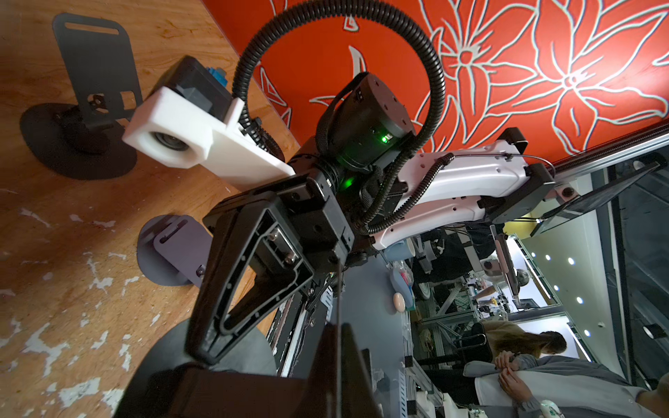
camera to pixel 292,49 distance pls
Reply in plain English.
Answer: Roughly 613 mm from the viewpoint.
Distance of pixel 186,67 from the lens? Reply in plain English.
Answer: 125 mm from the camera.
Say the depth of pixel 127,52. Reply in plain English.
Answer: 221 mm.
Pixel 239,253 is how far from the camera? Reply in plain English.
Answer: 137 mm or so.
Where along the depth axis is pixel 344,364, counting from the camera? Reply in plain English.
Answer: 72 mm.
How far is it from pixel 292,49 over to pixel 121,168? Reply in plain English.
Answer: About 499 mm, straight-line.
